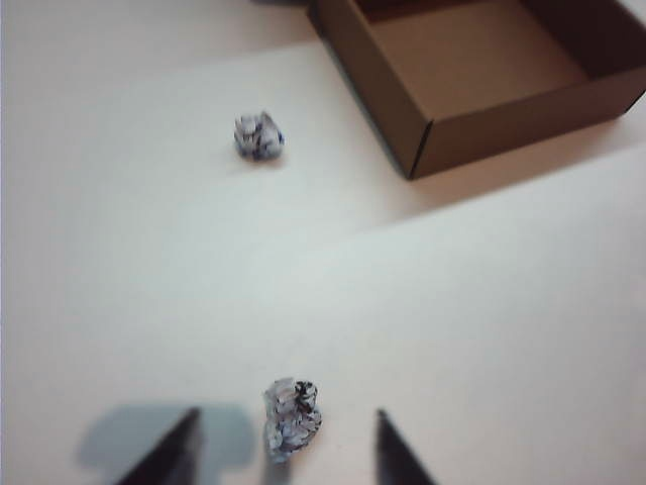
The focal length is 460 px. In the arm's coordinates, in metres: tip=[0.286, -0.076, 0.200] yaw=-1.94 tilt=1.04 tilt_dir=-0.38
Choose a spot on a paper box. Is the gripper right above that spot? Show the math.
Paper box: at (462, 81)
Where the gripper would land: (303, 483)
Gap right in the picture ~ 0.119 m
Gap up in the picture ~ 0.304 m
Picture right, in the arm's axes = (cos(yaw), sin(yaw)) = (cos(-1.94), sin(-1.94)) = (-0.361, -0.933)
Picture up, in the arm's axes = (-sin(yaw), cos(yaw)) = (0.933, -0.361)
Move = gap right * picture right + gap up * picture up = 0.119 * (-0.361, -0.933) + 0.304 * (0.933, -0.361) = (0.241, -0.221) m
Target = tip + move = (0.286, -0.076) + (0.241, -0.221) = (0.527, -0.297) m
Distance to move = sqrt(0.241**2 + (-0.221)**2) = 0.327 m
Lined up (within 0.02 m)? 0.327 >= 0.02, so no
